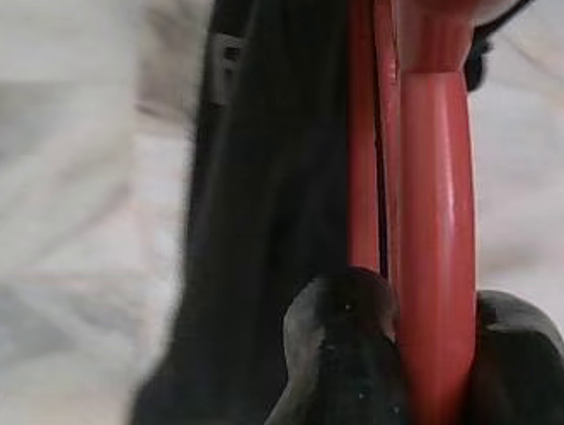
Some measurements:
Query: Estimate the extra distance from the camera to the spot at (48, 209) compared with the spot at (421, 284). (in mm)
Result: approximately 815 millimetres
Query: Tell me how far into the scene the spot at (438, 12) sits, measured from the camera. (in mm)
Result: approximately 71 millimetres
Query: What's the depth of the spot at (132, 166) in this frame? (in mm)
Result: approximately 924 millimetres
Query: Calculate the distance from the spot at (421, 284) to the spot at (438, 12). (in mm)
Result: approximately 28 millimetres
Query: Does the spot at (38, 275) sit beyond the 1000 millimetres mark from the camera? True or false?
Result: false
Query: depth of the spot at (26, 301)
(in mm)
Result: approximately 831 millimetres
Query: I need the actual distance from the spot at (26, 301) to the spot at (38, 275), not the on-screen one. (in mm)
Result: approximately 33 millimetres
